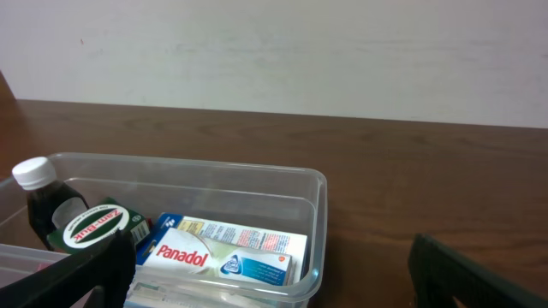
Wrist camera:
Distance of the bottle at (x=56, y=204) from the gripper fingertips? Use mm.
about 278 mm

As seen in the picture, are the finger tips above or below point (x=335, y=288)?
above

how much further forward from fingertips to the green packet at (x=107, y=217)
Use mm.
about 144 mm

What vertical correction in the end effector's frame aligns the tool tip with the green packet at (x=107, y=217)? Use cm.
down: 9.7 cm

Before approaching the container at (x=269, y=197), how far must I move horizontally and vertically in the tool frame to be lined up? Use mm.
left: 3 mm, then down: 89 mm

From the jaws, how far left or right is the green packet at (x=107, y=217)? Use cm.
left: 16.0 cm

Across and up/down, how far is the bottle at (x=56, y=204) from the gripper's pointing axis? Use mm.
left: 214 mm, then down: 88 mm

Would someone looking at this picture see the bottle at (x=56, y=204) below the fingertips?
no

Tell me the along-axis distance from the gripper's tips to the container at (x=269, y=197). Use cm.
about 17.0 cm

